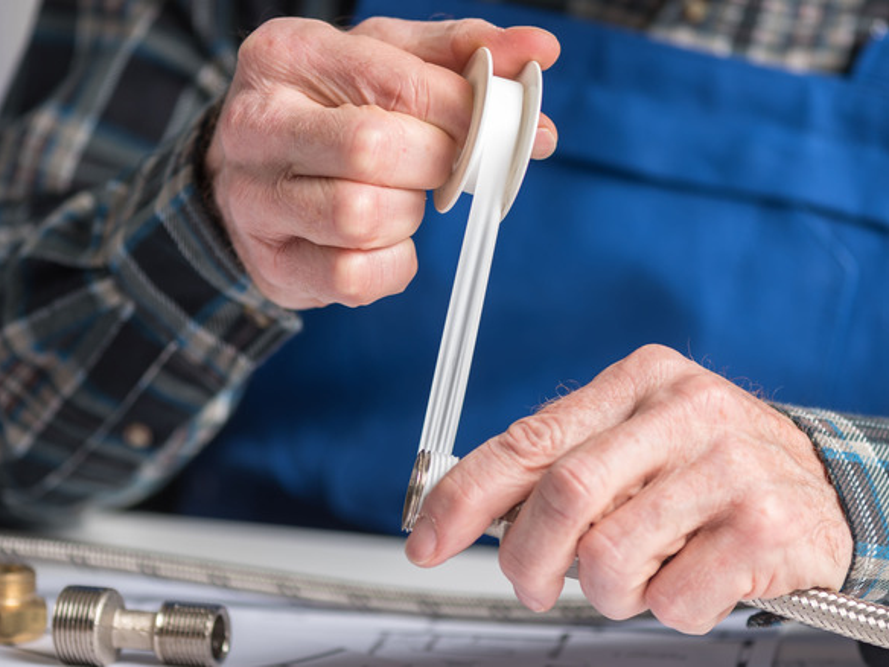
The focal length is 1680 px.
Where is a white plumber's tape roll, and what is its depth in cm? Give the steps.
Position in the image: (495, 131)
Edges: (475, 207), (528, 63)
Span in pixels = √((528 − 475)² + (207 − 63)²) = 153 px
Real span ≈ 4.7 cm
Depth = focal length × real span ÷ span in pixels = 1680 × 4.7 ÷ 153 = 51.6 cm
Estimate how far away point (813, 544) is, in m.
0.501
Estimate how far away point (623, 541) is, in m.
0.479
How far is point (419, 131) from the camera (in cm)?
53.4
